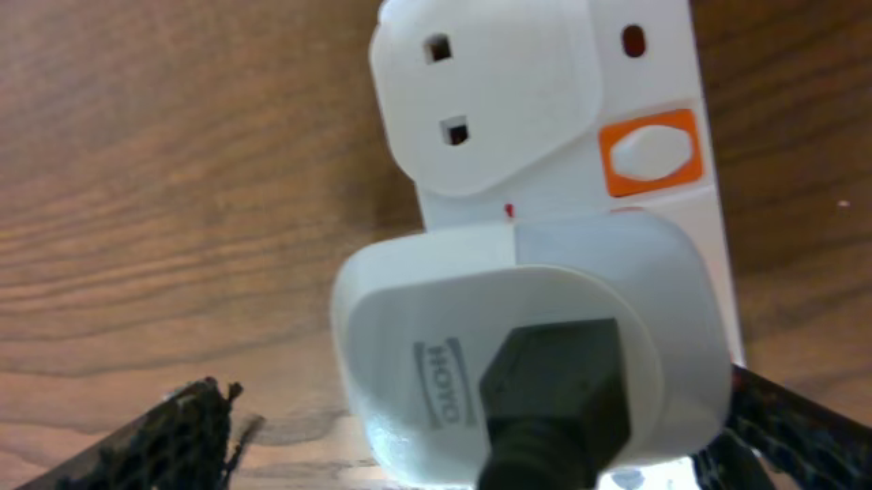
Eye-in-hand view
does the white adapter near (540, 93) fall within 4 in of gripper tips
Format: JSON
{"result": true}
